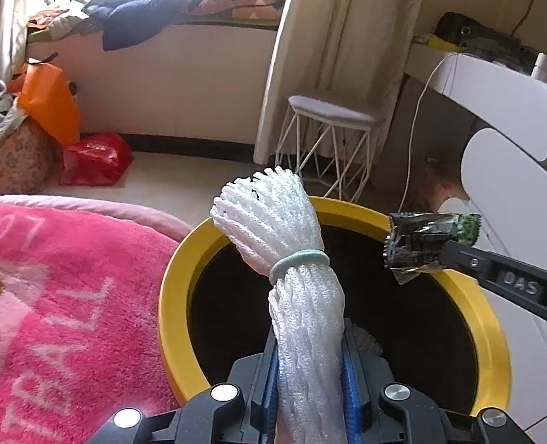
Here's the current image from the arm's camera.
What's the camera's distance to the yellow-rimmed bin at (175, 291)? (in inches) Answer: 7.5 inches
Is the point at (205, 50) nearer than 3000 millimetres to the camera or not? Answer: yep
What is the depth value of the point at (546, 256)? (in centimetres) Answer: 36.1 centimetres
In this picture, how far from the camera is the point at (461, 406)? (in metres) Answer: 0.186 metres
